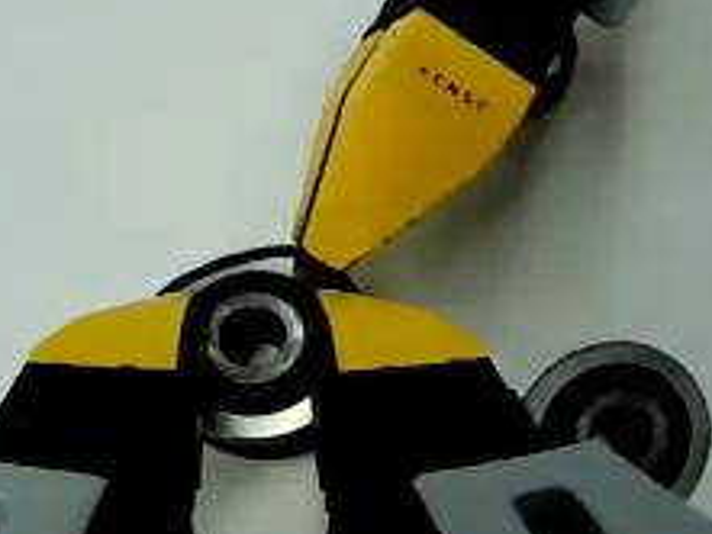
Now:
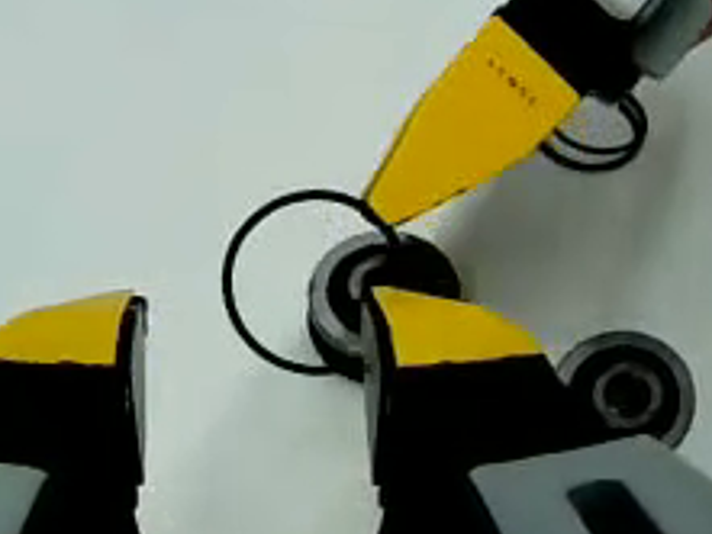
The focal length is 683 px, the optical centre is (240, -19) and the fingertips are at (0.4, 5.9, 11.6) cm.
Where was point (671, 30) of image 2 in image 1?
out of view
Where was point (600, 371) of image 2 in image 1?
[586, 401]
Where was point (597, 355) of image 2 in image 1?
[579, 379]
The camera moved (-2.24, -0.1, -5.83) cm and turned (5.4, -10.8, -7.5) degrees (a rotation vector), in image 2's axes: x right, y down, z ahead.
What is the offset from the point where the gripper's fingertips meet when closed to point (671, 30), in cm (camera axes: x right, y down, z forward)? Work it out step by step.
In image 1: out of view, so can't triangulate
Estimated depth ≈ 13.9 cm
Right of the camera ≈ 10.3 cm
Down from the camera ≈ 1.2 cm
From the fingertips = (right, down, depth) - fingertips = (10.3, 1.2, 13.9) - (0.4, 5.9, 11.6) = (9.9, -4.7, 2.3) cm
Between the fingers? no
